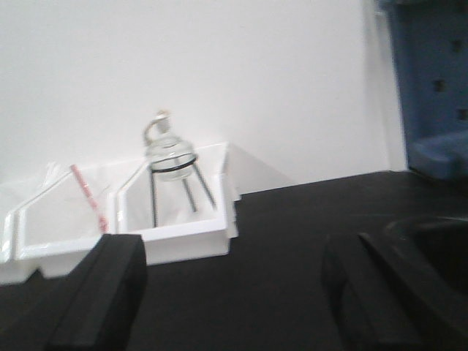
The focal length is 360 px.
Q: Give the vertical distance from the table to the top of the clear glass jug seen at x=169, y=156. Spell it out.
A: eight inches
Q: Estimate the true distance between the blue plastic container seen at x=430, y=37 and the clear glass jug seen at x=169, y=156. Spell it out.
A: eighteen inches
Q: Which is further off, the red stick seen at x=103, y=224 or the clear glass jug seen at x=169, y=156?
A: the red stick
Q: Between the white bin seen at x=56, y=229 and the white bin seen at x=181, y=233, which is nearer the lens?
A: the white bin seen at x=181, y=233
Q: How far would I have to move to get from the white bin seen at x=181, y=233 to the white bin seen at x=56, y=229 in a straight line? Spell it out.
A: ten inches
